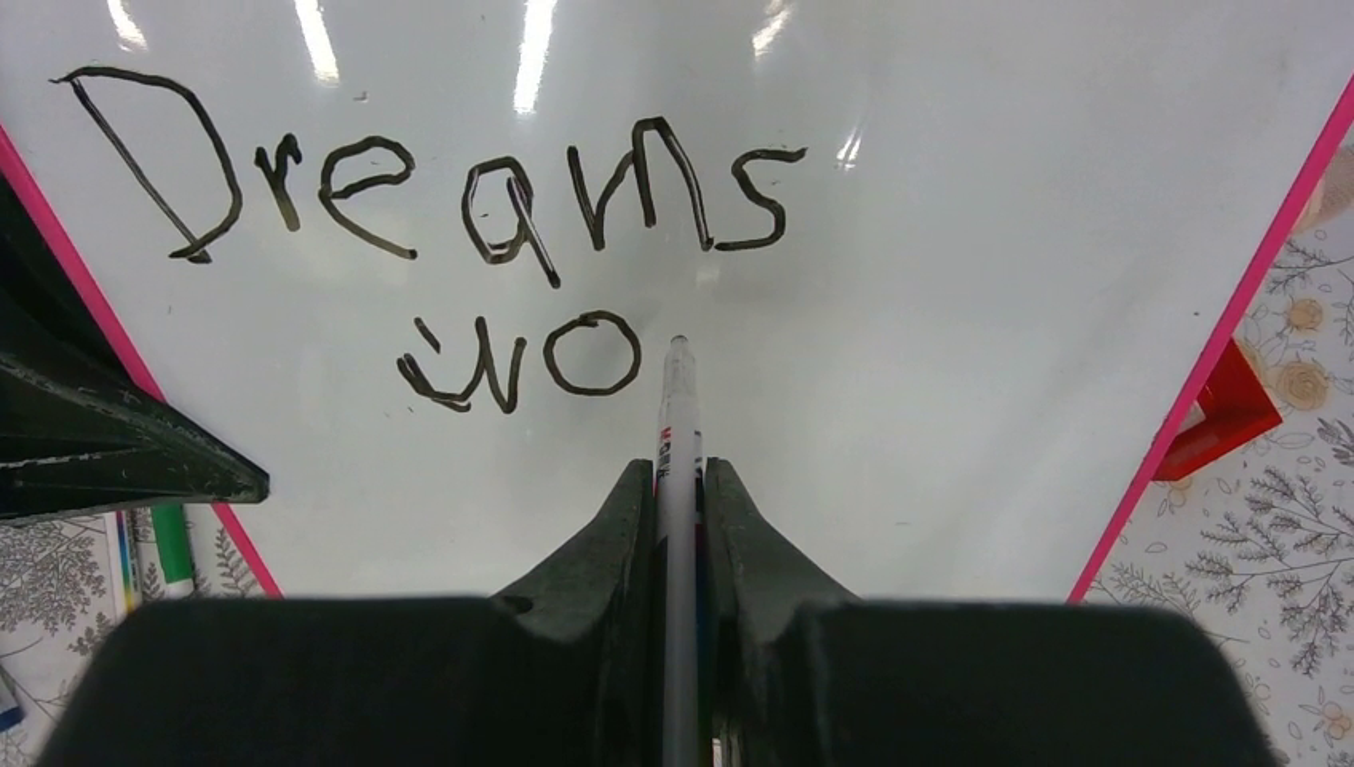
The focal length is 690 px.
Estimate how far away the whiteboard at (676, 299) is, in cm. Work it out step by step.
Actual span ≈ 34.0 cm
Edges: (107, 299), (1227, 299)
Span in the image = 1227 − 107 = 1120 px
Depth = focal length × actual span / span in the image = 690 × 34.0 / 1120 = 20.9 cm
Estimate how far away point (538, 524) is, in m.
0.265
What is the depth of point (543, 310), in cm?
20.8
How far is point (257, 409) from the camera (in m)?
0.228
